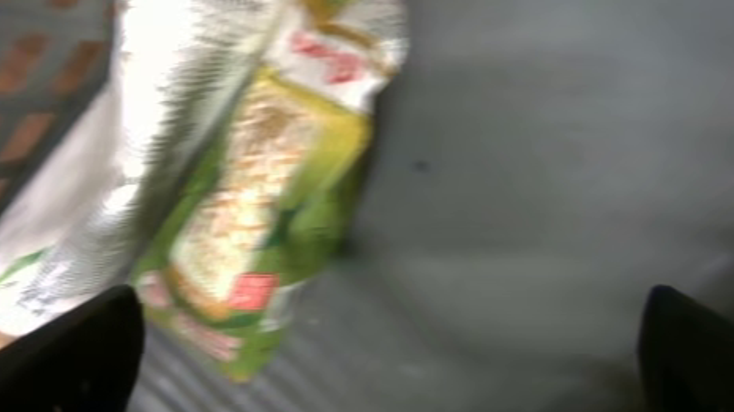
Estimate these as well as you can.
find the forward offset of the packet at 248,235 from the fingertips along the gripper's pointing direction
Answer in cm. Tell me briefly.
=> Around 5 centimetres to go.
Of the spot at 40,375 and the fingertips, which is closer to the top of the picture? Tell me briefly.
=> The fingertips are closer to the top edge than the spot at 40,375.
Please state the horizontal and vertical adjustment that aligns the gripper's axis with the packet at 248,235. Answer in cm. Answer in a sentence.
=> You'd move 4 centimetres left and 2 centimetres down.
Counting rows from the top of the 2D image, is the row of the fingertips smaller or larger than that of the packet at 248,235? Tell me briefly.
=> The row number is larger for the fingertips.
